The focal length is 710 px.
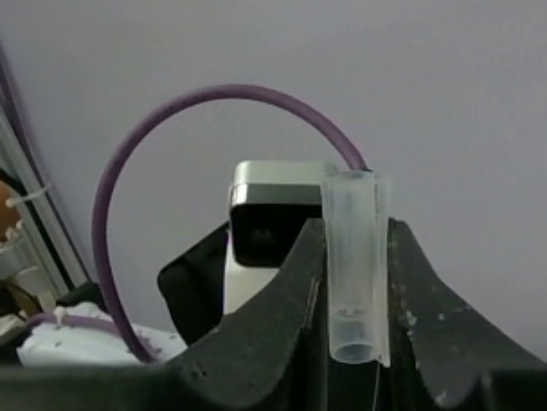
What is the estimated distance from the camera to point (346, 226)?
0.144 m

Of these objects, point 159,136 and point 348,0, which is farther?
point 159,136

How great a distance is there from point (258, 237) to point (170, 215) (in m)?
0.489

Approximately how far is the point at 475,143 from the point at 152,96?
1.068 ft

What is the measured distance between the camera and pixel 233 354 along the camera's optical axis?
85 mm

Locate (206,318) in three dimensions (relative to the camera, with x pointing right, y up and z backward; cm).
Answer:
(-3.1, -5.3, -35.3)

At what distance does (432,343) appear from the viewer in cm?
8.5

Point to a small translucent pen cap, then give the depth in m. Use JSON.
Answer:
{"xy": [355, 267], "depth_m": 0.145}

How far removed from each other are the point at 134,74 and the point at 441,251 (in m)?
0.359

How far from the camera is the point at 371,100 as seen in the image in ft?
2.226

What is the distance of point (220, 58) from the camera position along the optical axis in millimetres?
689

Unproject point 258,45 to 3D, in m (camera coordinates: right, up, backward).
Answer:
(-0.014, 0.154, -0.678)

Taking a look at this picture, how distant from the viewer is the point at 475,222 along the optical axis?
0.708 meters

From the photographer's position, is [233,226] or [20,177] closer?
[233,226]

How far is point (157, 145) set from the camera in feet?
2.402

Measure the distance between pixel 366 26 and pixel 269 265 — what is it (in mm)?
420

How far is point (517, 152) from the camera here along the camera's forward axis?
673 mm

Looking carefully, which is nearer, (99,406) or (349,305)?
(99,406)
